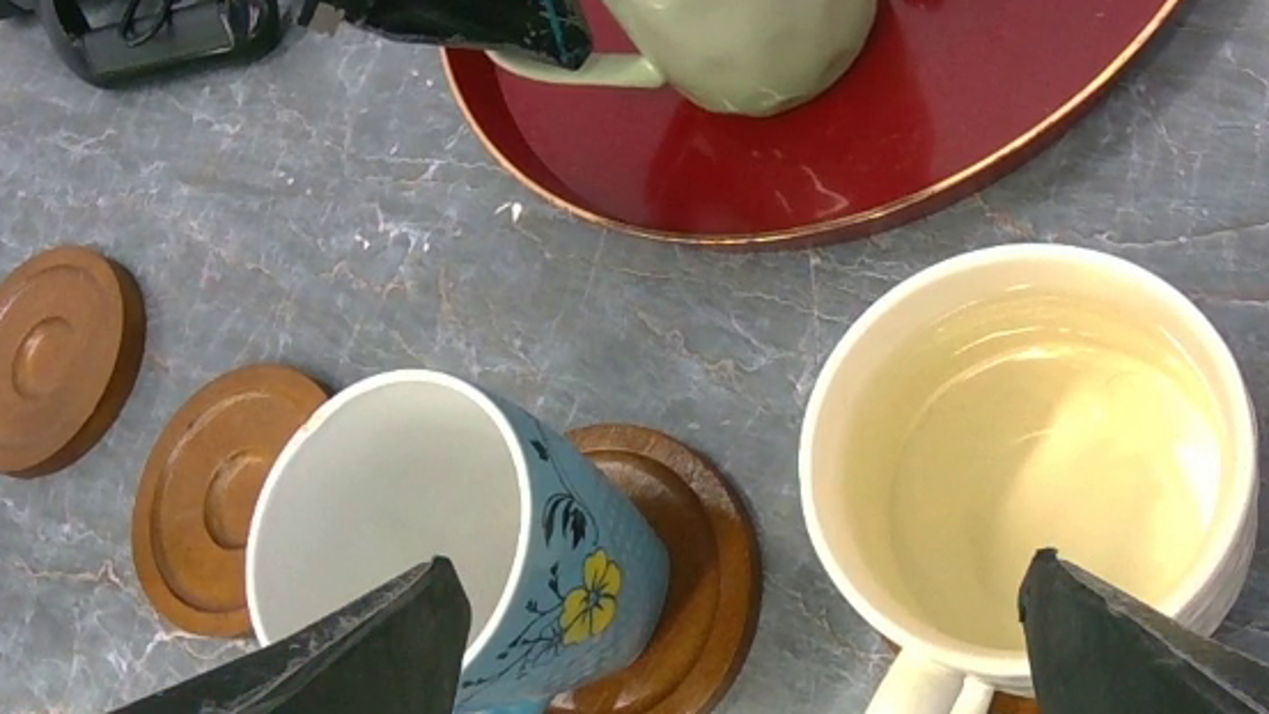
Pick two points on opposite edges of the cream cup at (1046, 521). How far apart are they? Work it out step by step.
True size ≈ 8.6 cm
Edge pixels: (820, 556), (1258, 490)
Size in the image = sqrt((1258 - 820)^2 + (556 - 490)^2) = 443 px
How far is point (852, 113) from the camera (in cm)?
34.1
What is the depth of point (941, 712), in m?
0.209
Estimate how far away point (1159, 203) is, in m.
0.300
